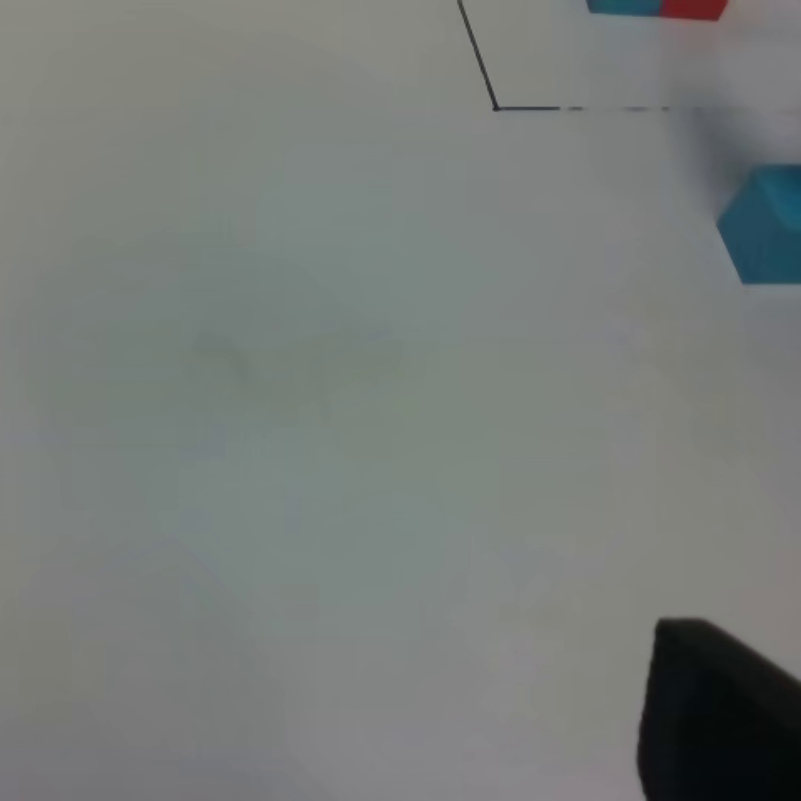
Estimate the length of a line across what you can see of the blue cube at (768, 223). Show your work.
Real size ≈ 5.3 cm
Edges: (768, 166), (768, 282)
Size in pixels = 282 − 166 = 116 px
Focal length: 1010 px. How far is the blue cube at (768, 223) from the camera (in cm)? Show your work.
Distance from the camera = focal length × real size ÷ size in pixels = 1010 × 5.3 ÷ 116 = 46.1 cm
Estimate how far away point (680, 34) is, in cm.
58.4
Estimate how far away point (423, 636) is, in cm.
35.2
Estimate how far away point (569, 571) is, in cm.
37.3
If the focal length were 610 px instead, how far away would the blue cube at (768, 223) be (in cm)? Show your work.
Distance from the camera = focal length × real size ÷ size in pixels = 610 × 5.3 ÷ 116 = 27.9 cm
